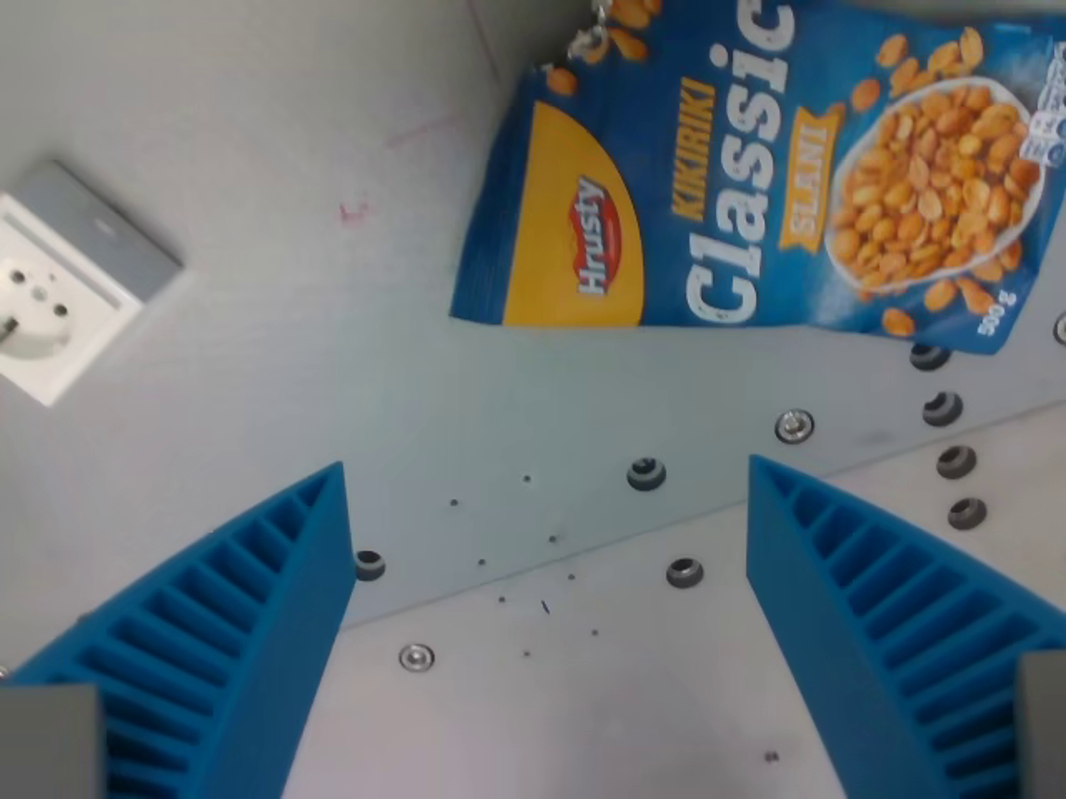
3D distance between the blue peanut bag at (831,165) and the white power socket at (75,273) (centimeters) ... 28.1
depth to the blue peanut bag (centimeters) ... 37.4
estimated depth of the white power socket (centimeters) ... 37.3
